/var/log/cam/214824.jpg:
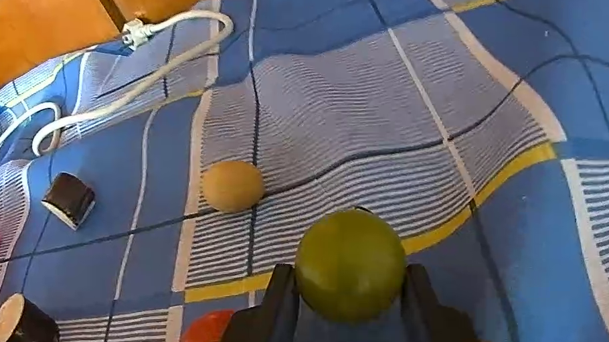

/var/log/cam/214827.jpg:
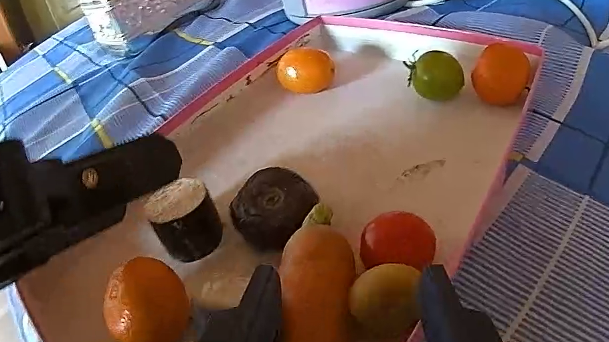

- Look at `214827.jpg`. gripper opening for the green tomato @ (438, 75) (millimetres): 34
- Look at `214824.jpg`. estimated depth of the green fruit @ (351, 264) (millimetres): 108
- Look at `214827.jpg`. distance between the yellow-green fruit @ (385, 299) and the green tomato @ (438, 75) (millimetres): 152
